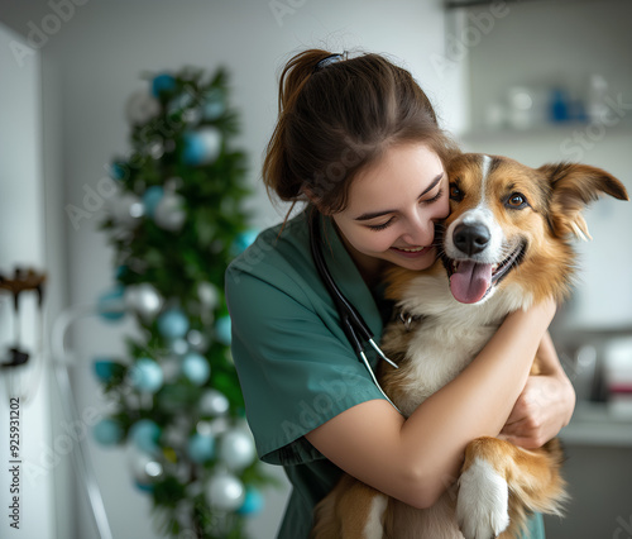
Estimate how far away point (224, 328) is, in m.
2.45
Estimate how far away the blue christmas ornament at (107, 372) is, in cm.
252.3
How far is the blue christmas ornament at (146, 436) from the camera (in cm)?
241.4
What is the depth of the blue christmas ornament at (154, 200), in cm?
239.6
